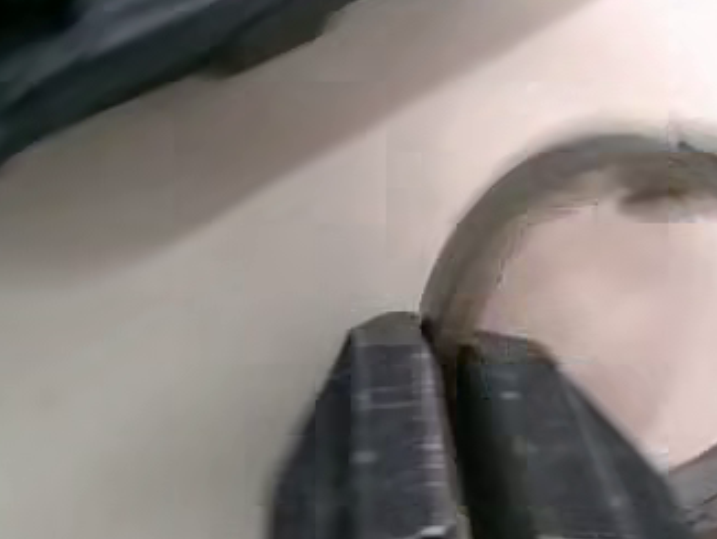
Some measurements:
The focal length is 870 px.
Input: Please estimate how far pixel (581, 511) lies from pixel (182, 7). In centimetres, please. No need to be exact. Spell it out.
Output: Six centimetres
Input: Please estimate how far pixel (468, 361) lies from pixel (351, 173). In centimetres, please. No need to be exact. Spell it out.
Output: Three centimetres
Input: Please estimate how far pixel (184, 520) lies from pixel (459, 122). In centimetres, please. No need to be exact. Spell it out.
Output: Six centimetres
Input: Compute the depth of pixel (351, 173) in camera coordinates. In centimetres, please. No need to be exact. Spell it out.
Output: Eleven centimetres
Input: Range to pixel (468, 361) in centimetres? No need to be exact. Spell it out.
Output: Nine centimetres
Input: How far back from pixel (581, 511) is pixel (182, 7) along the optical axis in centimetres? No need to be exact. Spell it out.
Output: Three centimetres
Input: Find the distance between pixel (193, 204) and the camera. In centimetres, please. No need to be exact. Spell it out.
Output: Eleven centimetres
